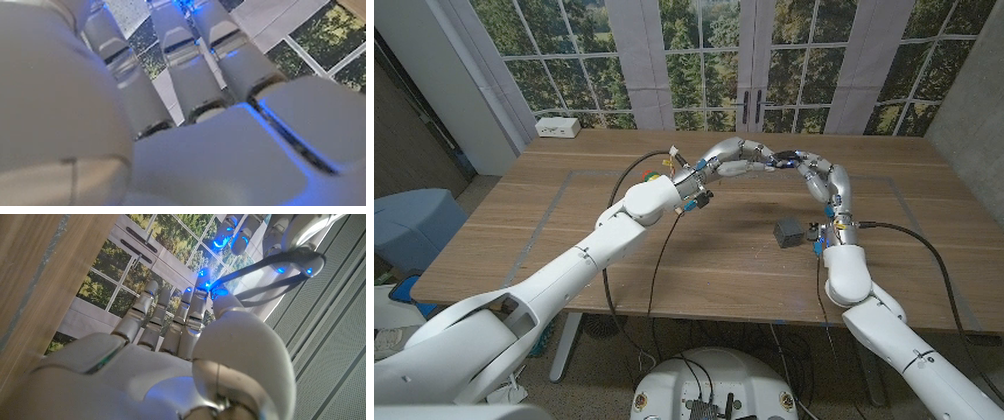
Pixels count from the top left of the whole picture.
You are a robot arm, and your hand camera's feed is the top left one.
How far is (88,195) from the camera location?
52mm

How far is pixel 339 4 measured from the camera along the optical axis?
0.620m

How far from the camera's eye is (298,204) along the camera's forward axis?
0.199 ft

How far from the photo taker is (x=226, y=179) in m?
0.064

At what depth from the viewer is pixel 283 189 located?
0.062 m

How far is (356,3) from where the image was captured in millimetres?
546
